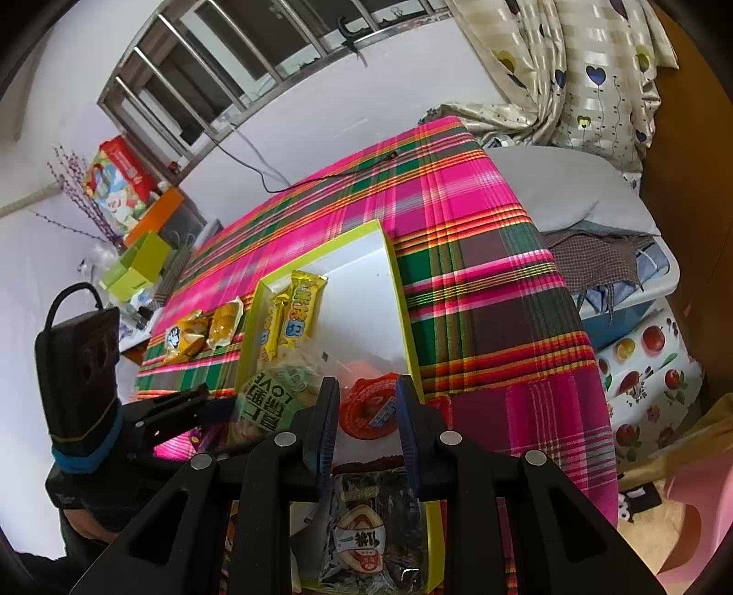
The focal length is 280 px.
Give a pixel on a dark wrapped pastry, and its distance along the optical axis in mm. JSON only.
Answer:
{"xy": [367, 540], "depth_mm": 105}

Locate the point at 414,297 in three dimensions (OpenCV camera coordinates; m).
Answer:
(0.039, -0.011, 0.224)

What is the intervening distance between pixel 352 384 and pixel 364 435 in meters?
0.035

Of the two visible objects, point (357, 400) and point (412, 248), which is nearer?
point (357, 400)

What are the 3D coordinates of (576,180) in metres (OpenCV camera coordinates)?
(0.441, -0.275, 0.419)

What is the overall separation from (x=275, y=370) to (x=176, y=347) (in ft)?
0.906

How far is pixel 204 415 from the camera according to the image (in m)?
0.169

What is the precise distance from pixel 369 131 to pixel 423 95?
0.175 meters

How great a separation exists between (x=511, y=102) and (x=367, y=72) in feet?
1.168

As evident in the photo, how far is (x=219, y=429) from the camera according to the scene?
173 millimetres

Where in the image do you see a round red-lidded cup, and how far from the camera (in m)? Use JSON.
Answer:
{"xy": [369, 408], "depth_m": 0.148}

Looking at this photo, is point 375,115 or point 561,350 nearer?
point 561,350

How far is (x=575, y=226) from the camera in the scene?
1.398 ft

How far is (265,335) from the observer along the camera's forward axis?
0.824ft

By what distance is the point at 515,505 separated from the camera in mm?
57

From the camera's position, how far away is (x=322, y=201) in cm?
43.0

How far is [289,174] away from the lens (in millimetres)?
757

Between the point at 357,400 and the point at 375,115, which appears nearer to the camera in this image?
the point at 357,400

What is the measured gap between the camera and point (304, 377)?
16.3 centimetres

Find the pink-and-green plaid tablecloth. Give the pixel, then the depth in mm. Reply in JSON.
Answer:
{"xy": [481, 293], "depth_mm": 194}
